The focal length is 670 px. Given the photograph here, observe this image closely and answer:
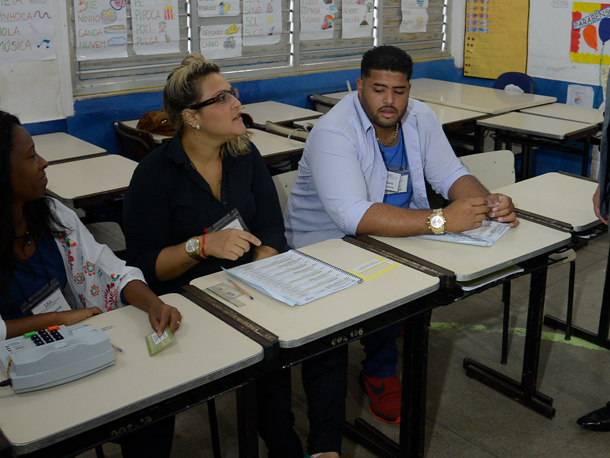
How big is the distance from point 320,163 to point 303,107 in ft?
9.38

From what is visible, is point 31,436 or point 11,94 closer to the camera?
point 31,436

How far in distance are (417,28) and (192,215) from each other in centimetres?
407

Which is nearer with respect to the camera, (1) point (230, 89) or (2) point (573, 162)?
(1) point (230, 89)

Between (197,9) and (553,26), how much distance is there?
2.75 meters

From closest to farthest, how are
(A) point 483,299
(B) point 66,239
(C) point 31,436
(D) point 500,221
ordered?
(C) point 31,436 < (B) point 66,239 < (D) point 500,221 < (A) point 483,299

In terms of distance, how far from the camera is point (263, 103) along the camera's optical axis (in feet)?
15.4

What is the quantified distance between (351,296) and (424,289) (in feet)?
0.67

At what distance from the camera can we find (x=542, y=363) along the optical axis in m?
2.83

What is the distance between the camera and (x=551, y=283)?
3.61m

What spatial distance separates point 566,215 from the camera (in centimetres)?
232

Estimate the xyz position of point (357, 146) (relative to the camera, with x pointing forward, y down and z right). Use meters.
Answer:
(2.35, -0.29, 0.19)

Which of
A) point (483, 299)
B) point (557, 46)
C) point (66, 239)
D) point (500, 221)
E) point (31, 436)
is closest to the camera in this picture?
point (31, 436)

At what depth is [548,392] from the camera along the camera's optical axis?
2601mm

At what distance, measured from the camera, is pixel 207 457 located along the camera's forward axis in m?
2.26

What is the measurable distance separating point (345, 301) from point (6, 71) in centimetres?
282

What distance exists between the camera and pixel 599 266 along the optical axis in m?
3.83

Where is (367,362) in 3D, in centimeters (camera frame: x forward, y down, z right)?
(248, 50, 23)

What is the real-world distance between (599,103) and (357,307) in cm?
405

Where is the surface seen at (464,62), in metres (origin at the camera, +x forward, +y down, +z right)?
(5.91, -1.49, 1.43)

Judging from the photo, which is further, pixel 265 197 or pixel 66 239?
pixel 265 197

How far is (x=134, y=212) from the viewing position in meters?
2.04

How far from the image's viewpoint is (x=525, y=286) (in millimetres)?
3561
